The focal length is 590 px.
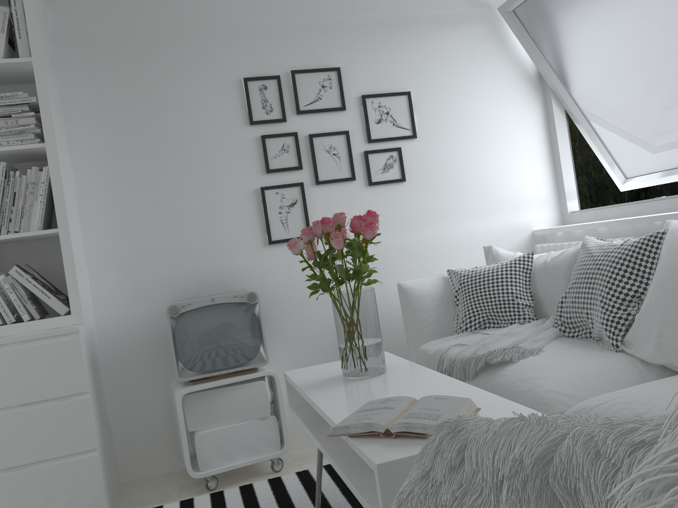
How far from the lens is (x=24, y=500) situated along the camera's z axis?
2.37 meters

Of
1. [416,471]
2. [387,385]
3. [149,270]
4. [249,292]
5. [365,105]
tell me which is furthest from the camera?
[365,105]

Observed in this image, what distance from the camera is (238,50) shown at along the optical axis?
309 cm

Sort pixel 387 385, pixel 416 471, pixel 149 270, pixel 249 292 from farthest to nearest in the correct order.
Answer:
pixel 149 270, pixel 249 292, pixel 387 385, pixel 416 471

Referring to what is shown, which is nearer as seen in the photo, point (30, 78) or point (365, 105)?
point (30, 78)

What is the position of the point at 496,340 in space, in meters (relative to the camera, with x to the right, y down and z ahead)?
(0.66, 0.37, 2.46)

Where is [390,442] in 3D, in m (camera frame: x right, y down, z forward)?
(0.12, 0.44, 1.38)

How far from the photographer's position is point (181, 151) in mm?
3000

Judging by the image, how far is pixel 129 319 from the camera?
9.55 ft

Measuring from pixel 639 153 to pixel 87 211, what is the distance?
299 centimetres

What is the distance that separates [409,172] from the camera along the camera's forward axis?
3.32 metres

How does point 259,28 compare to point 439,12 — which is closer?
point 259,28

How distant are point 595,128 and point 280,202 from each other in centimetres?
191

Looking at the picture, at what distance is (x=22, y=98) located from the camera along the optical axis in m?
2.58

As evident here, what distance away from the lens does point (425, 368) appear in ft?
6.88

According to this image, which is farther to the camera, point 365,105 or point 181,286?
point 365,105

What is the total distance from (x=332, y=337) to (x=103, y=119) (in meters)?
1.61

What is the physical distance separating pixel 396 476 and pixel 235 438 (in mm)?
1536

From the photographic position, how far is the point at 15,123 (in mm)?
2565

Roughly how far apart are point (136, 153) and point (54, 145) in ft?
1.45

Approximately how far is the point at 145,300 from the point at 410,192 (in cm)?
154

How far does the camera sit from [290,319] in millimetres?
3118

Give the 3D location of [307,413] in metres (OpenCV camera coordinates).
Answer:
(-0.12, 0.61, 2.25)
